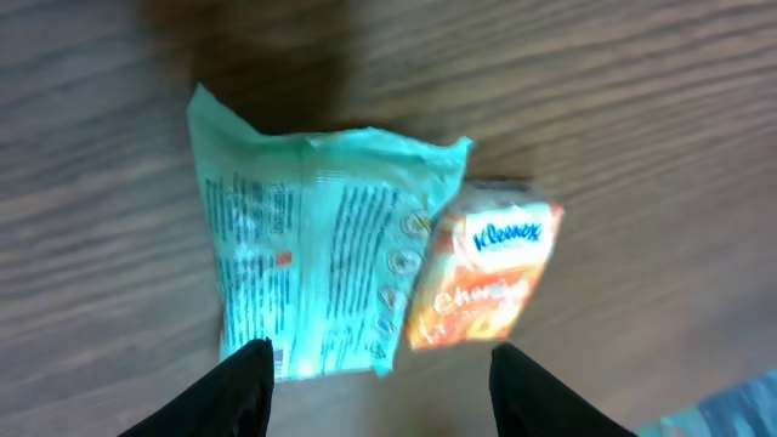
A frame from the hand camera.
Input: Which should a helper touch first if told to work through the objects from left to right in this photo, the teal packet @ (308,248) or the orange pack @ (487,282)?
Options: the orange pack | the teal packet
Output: the teal packet
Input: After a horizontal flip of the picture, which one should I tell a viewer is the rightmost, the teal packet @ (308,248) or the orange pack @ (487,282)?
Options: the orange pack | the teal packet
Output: the teal packet
